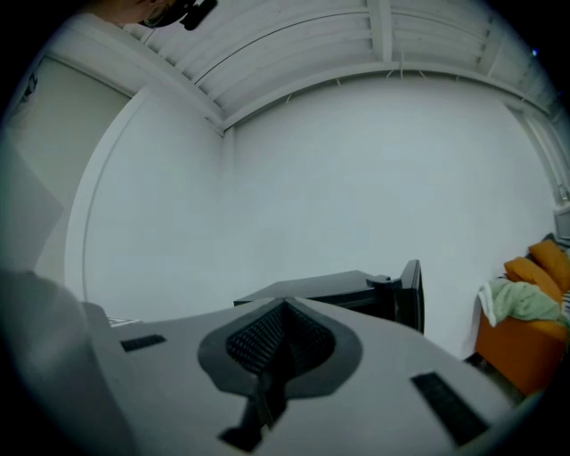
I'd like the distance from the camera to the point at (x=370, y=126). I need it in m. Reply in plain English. The camera sees the point at (x=370, y=126) at a depth of 0.81m.
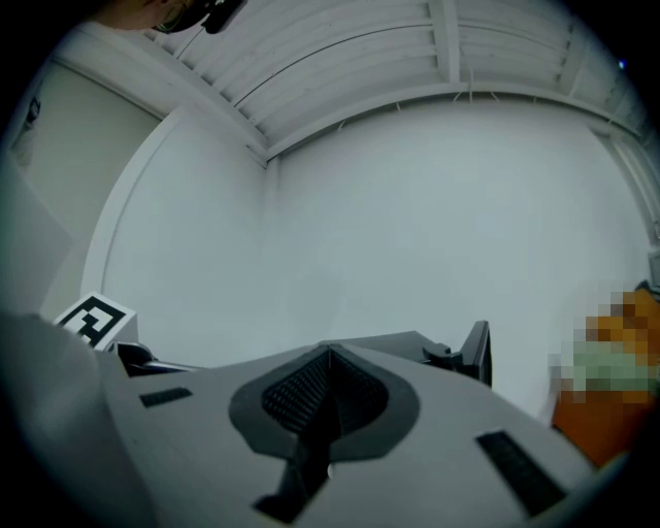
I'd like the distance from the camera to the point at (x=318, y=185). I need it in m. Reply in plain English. The camera sees the point at (x=318, y=185) at a depth of 1.14m.
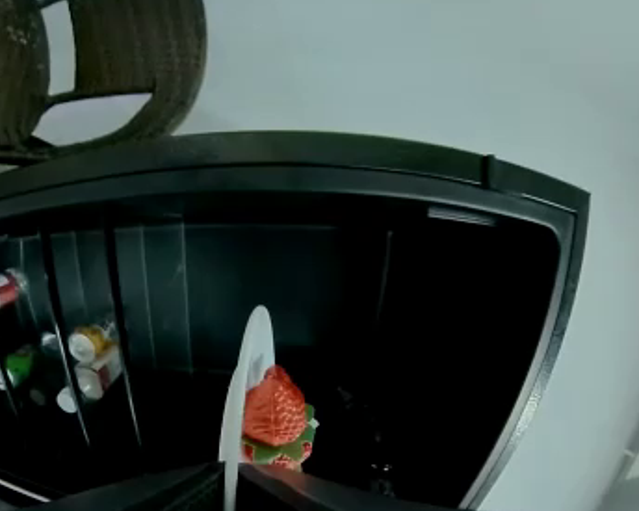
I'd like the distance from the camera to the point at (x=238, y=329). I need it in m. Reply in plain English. The camera sees the point at (x=238, y=329) at a depth of 0.46m.
